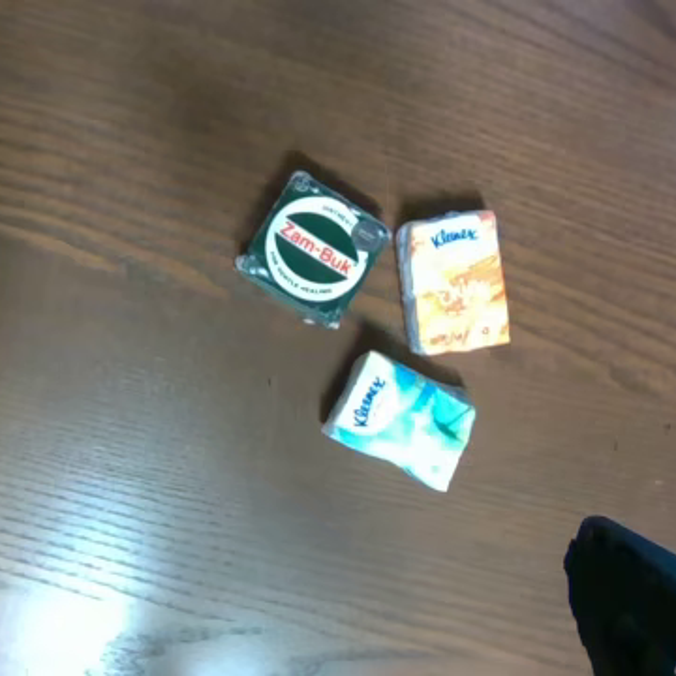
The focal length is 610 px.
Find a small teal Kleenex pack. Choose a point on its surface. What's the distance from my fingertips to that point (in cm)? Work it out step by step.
Where the fingertips would meet: pixel (262, 555), depth ≈ 9.5 cm
Small teal Kleenex pack: pixel (400, 419), depth ≈ 32.2 cm
Forward = object depth - fingertip depth = 32.2 - 9.5 = 22.7 cm
Right of the fingertips ≈ 7.0 cm
Down from the fingertips ≈ 0.9 cm
Total distance = √(forward² + right² + down²) = √(22.7² + 7.0² + 0.9²) = 23.8 cm
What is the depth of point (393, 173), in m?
0.354
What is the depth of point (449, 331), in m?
0.332
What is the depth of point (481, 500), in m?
0.364
